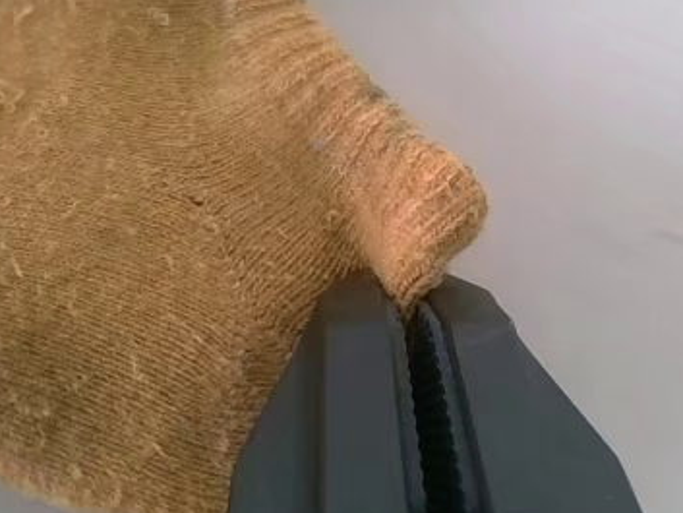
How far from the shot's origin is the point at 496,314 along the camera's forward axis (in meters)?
0.079

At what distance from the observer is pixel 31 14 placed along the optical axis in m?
0.097

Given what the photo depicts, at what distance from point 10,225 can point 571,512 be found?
0.068 metres

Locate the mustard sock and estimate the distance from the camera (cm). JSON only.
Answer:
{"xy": [35, 192], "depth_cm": 9.2}

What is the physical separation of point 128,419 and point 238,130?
3.9 centimetres

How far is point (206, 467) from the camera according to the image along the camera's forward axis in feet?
0.283

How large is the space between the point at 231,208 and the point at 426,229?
0.084 feet

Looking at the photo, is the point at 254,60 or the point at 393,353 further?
the point at 254,60

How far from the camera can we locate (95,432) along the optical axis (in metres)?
0.085

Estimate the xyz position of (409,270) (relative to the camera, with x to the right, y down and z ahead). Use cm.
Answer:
(0.8, 0.1, 8.6)

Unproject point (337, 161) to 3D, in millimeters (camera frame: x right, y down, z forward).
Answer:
(-1, -12, 97)

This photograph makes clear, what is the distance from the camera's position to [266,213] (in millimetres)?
97

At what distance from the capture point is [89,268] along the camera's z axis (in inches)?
3.54

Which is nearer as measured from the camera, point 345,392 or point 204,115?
point 345,392

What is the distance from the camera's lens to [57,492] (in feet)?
0.267

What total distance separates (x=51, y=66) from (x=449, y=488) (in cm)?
7.1

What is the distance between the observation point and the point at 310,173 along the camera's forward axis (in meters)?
0.098
